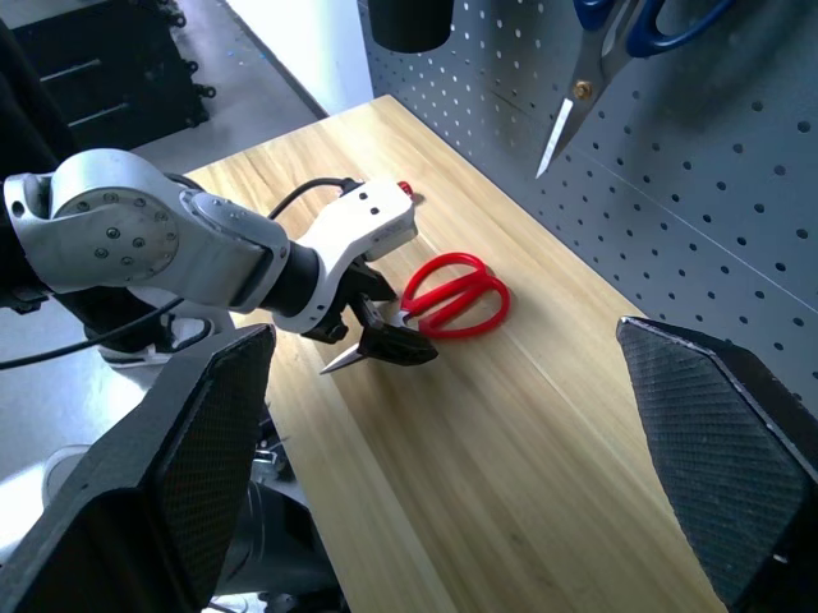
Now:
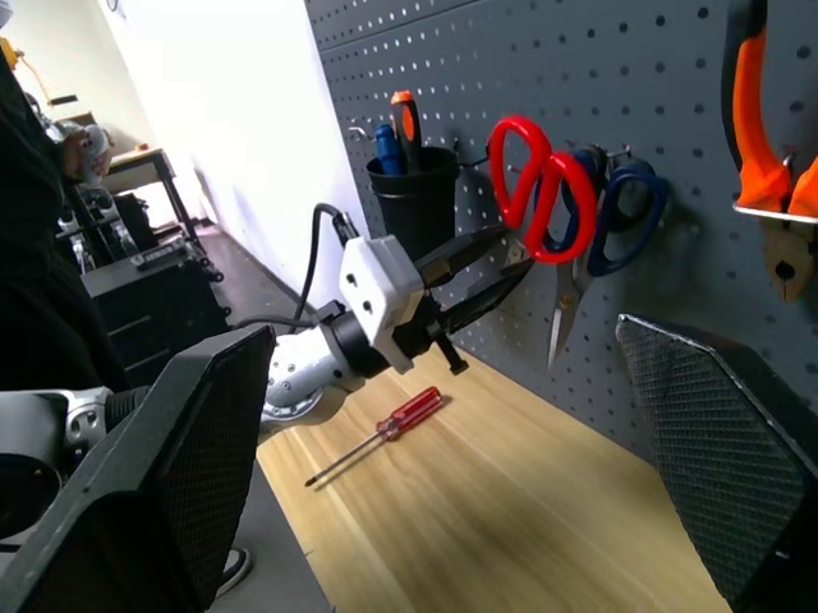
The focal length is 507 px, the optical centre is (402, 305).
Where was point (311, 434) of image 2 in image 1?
hidden
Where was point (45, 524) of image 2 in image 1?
on the gripper
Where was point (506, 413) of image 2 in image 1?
[483, 223]
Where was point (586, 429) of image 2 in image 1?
[567, 253]
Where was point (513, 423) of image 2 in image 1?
[488, 235]
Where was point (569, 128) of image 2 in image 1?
out of view
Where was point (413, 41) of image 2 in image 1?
out of view
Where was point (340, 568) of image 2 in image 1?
[279, 367]
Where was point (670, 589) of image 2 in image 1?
[616, 429]
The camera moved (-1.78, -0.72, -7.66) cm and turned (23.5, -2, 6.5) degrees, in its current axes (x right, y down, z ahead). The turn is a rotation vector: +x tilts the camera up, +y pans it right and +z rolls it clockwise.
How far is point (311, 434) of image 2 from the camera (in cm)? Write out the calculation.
In image 1: hidden, so can't triangulate
Depth ≈ 61.0 cm
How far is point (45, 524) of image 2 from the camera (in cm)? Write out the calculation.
In image 1: it moves with the camera, so can't triangulate
Depth ≈ 5.5 cm
